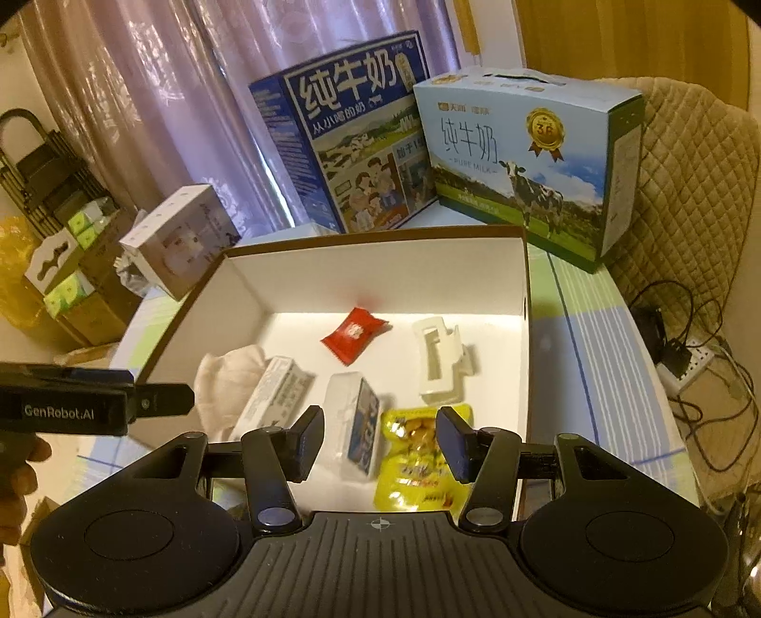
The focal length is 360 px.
The red packet at (347, 342) is at a depth of 384 mm.
Lengthwise, the red packet at (347, 342) comes in at around 60 mm.
In reality, the red packet at (347, 342) is 36 mm wide.
The real-world distance between the box at (537, 151) and the red packet at (347, 342) is approximately 297 mm.
